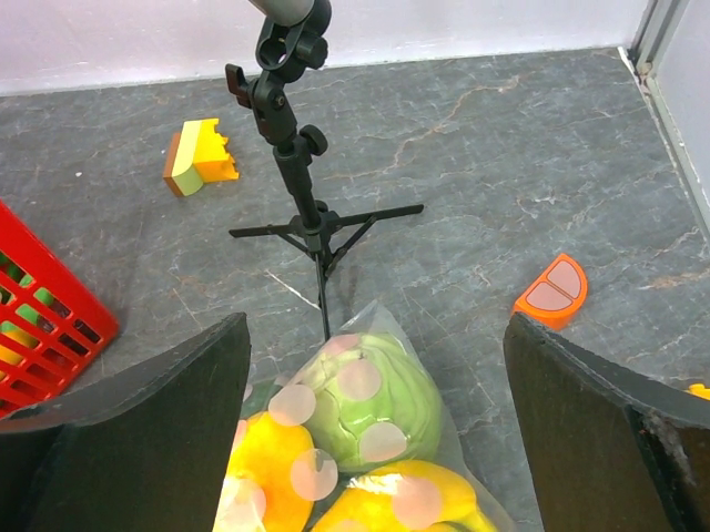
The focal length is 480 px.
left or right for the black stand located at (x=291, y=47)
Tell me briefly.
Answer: Going by the photo, left.
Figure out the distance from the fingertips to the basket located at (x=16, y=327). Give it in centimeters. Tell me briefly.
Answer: Around 33.1 centimeters, I'd say.
